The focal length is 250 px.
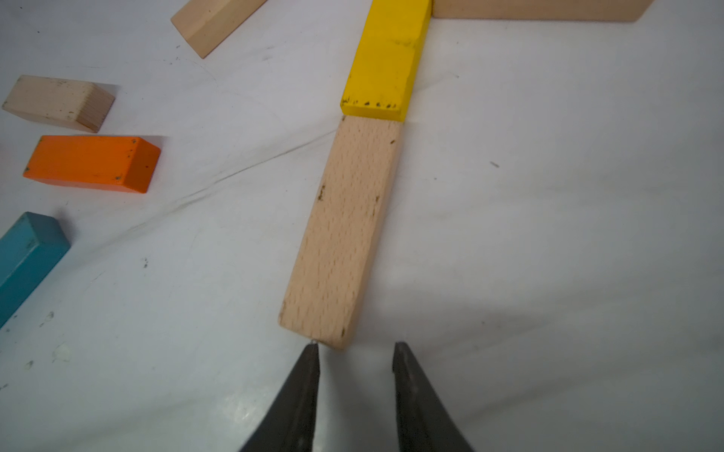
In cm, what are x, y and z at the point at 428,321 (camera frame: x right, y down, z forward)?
(2.9, 3.8, 9.8)

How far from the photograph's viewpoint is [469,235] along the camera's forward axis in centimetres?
10.3

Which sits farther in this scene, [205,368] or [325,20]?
[325,20]

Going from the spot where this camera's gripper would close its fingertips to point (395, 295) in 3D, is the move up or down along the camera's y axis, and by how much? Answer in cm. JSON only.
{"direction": "up", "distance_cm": 2.1}

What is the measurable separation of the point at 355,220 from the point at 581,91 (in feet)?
0.362

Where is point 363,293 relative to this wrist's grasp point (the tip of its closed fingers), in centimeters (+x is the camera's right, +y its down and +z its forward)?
(0.3, -2.2, 0.7)

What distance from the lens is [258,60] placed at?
0.157m

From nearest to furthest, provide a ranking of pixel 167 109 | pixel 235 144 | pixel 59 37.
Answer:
pixel 235 144 < pixel 167 109 < pixel 59 37

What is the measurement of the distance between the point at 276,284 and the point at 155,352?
0.218ft

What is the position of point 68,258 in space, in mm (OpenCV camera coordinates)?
(-167, 23, 148)

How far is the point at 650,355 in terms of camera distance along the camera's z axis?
8.2cm

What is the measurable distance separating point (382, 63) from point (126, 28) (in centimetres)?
22.7

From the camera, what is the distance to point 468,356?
9.3 cm

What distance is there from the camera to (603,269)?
0.091 meters

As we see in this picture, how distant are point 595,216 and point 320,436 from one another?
0.131 m

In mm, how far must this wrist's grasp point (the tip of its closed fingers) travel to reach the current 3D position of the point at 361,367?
7

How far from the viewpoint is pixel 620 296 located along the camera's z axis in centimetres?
8.8

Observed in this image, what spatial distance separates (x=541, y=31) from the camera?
12.0 centimetres

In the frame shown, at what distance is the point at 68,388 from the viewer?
125 mm

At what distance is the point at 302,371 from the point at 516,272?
0.276 ft

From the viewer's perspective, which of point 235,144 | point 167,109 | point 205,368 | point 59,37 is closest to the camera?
point 205,368

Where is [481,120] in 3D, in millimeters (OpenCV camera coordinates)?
(58, -41, 114)

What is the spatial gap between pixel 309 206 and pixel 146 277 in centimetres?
9.4

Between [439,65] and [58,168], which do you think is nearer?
[439,65]

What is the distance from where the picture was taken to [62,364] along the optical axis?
12.9cm

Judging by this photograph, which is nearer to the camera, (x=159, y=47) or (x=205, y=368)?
(x=205, y=368)

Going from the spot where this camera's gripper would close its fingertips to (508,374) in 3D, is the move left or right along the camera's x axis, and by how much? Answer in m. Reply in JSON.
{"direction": "right", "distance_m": 0.054}
